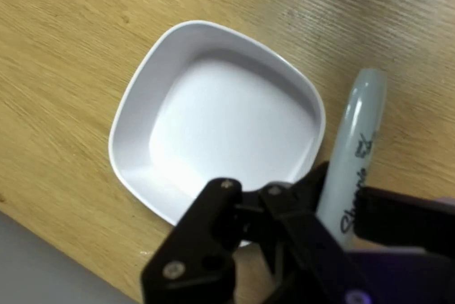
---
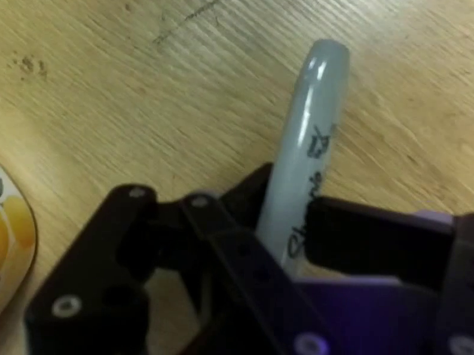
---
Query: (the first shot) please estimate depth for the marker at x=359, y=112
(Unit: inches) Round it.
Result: 6 in
